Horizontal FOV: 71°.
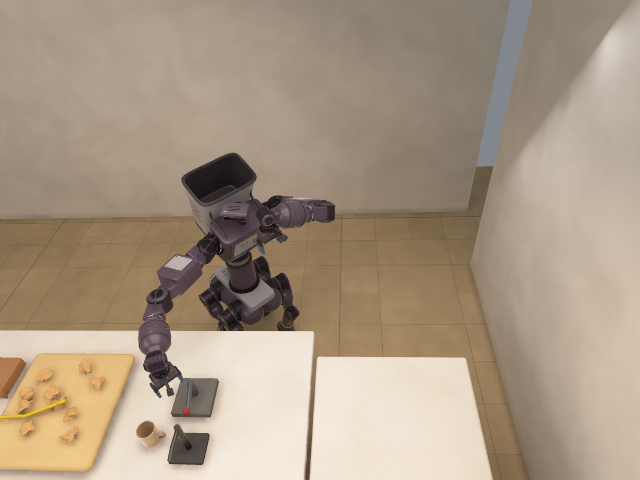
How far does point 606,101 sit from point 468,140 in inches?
78.78

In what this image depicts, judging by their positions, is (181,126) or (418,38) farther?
(181,126)

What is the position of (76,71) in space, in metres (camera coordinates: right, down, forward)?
(-1.838, -1.272, 3.403)

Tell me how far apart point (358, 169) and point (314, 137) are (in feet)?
1.58

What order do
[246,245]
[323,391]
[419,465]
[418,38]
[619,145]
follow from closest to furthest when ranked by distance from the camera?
[619,145] < [419,465] < [323,391] < [246,245] < [418,38]

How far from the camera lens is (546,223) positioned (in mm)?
2201

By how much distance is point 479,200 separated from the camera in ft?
13.93

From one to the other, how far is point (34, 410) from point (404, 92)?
3.02 meters

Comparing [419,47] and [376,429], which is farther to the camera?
[419,47]

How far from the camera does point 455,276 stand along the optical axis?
3.56m

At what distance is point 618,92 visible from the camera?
1594 mm

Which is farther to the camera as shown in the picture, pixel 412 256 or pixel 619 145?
pixel 412 256

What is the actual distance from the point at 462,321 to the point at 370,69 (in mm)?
1945

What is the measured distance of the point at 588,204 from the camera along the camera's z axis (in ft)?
5.93

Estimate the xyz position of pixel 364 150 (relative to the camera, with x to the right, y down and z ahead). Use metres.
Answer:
(0.370, -0.745, 3.752)

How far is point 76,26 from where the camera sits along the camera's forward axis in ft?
10.43

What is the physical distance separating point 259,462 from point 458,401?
90.7 cm

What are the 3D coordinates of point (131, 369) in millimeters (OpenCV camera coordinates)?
(-938, 644, 2244)

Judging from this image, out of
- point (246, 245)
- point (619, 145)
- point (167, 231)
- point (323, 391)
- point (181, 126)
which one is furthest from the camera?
point (167, 231)

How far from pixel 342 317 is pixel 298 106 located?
165.7 cm

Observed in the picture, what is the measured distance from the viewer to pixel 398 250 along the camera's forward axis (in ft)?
12.53

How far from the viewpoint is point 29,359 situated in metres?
2.32

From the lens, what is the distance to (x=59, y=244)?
4137 millimetres
